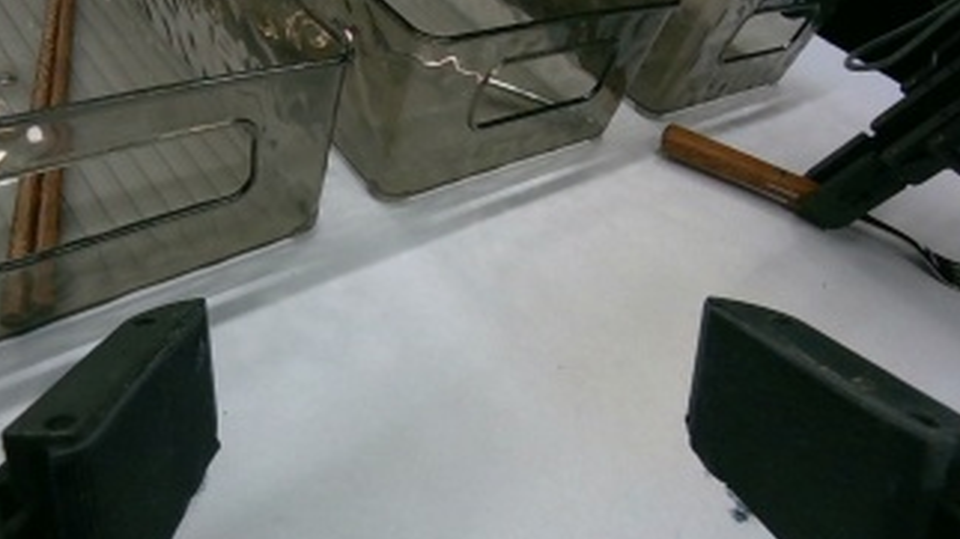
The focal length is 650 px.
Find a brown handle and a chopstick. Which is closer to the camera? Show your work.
Brown handle: at (690, 147), depth ≈ 34.2 cm
Chopstick: at (37, 212), depth ≈ 22.4 cm
Compare the depths: 22.4 < 34.2
Closer to the camera: chopstick
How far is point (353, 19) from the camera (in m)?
0.242
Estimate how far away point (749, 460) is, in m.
0.086
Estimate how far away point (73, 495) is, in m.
0.063
